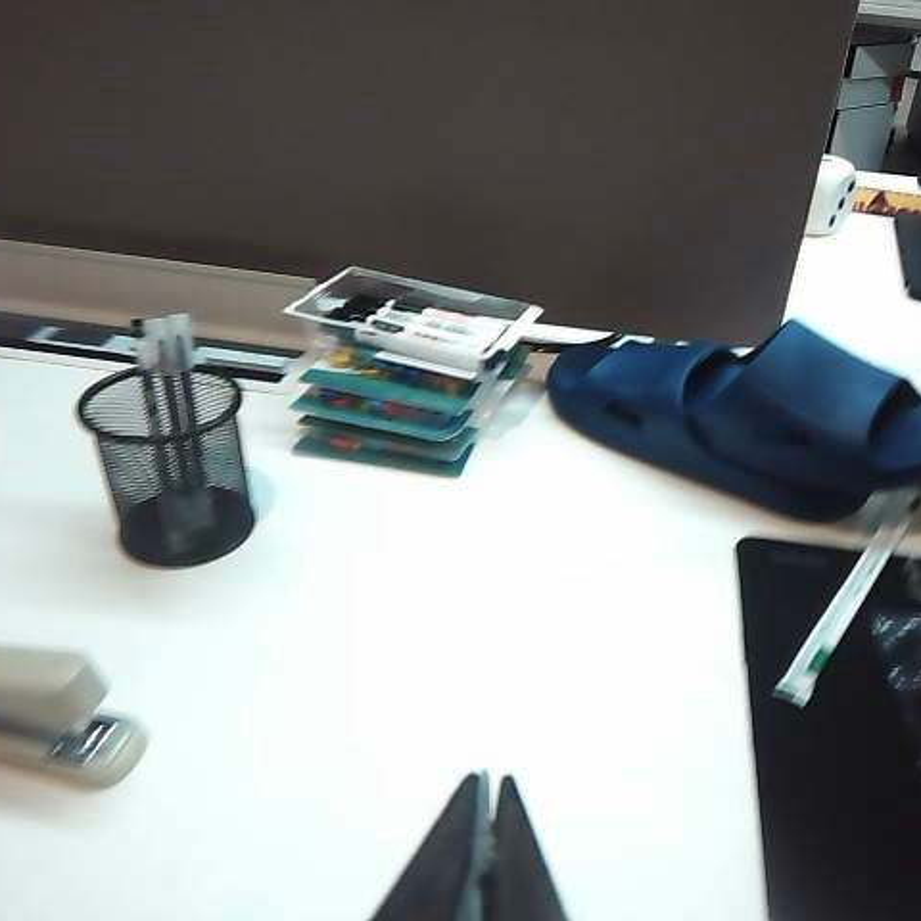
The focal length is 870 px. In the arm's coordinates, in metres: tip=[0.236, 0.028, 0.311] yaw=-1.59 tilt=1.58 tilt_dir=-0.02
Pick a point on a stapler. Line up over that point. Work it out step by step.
Stapler: pixel (35, 714)
Where the gripper would land: below the picture
Error right in the picture ≈ -0.223 m
Error up in the picture ≈ 0.213 m
Picture right, in the arm's axes = (cos(yaw), sin(yaw)) = (cos(-1.59), sin(-1.59)) = (-0.019, -1.000)
Picture up, in the arm's axes = (-sin(yaw), cos(yaw)) = (1.000, -0.019)
Move = error right × picture right + error up × picture up = -0.223 × (-0.019, -1.000) + 0.213 × (1.000, -0.019) = (0.217, 0.219) m
New position = tip + move = (0.236, 0.028) + (0.217, 0.219) = (0.453, 0.247) m
Distance to move = √(0.217² + 0.219²) = 0.308 m
Lined up before the move (within 0.02 m)? 0.308 ≥ 0.02, so no
